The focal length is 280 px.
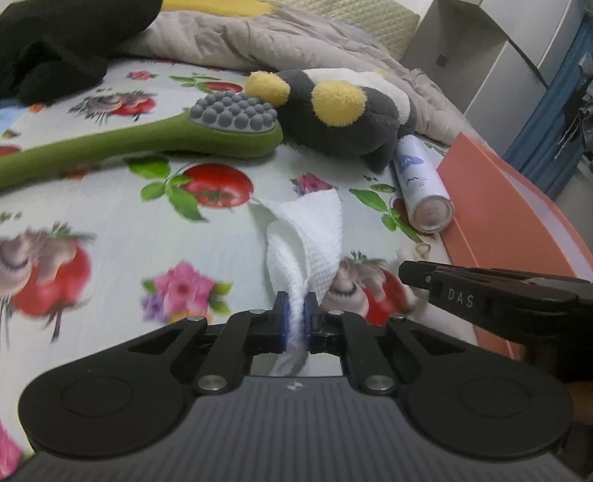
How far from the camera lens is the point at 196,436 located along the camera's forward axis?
42 mm

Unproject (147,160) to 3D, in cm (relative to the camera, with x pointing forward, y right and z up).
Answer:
(24.1, -14.6, 7.8)

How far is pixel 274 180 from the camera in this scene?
0.939 ft

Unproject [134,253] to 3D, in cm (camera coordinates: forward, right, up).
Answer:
(17.2, -11.2, -0.9)

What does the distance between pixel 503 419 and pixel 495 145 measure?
2.56 metres

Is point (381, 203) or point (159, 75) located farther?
point (159, 75)

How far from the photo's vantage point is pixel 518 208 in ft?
0.73

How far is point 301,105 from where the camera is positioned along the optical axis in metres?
0.31

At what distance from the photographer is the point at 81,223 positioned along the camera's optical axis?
0.17 meters

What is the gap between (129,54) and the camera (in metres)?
0.41

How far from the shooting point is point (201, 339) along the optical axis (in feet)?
0.29

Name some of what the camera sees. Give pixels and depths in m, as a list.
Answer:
- white cloth (310, 241): 0.174 m

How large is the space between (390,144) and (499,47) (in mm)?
1896

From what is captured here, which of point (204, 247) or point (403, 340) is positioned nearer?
point (403, 340)

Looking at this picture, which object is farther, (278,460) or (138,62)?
(138,62)

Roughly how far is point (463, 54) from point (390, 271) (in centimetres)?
224.9

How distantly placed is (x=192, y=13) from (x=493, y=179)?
27.24 inches

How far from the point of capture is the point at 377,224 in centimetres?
30.3
